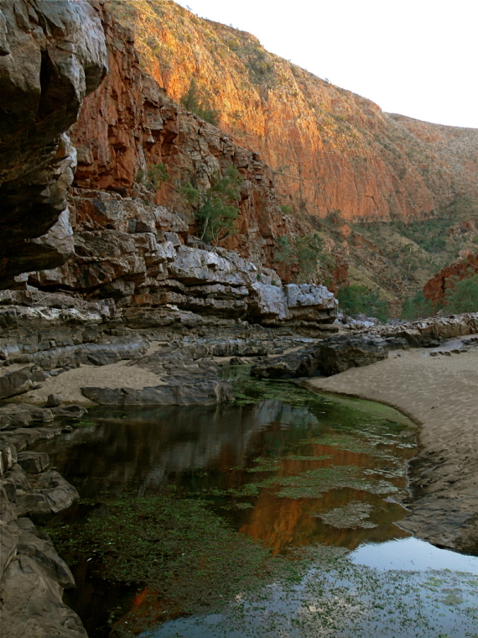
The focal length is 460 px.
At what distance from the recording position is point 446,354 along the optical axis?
21250 millimetres

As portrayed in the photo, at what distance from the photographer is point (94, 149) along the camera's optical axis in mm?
30703

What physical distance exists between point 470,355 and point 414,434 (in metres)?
10.2

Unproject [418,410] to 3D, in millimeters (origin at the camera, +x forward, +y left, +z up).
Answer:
(13898, -5459, -2800)

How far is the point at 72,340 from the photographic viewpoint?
797 inches

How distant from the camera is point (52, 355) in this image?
1750 centimetres

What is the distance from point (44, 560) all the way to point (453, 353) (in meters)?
20.6

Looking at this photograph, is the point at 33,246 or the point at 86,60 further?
the point at 33,246

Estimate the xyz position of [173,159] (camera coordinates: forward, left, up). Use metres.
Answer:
(46.44, 6.71, 16.28)

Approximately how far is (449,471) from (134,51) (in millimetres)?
41400

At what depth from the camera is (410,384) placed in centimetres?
1686

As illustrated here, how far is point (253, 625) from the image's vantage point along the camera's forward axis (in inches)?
163

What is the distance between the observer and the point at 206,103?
6912cm

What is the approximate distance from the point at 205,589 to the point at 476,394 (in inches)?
424

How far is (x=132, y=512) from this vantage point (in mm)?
6703

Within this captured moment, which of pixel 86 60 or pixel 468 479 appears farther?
pixel 468 479

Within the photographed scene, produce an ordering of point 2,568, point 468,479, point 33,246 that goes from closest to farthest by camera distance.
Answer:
point 2,568, point 468,479, point 33,246

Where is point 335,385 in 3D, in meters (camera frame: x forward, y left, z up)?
(19.58, -4.16, -2.86)

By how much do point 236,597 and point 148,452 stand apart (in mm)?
5683

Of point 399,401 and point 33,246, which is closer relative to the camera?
point 33,246

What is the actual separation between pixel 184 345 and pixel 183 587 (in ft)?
75.2

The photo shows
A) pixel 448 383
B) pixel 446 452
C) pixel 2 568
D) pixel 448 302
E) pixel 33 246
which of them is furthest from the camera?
pixel 448 302

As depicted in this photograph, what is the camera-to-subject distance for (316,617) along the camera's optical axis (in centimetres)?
430
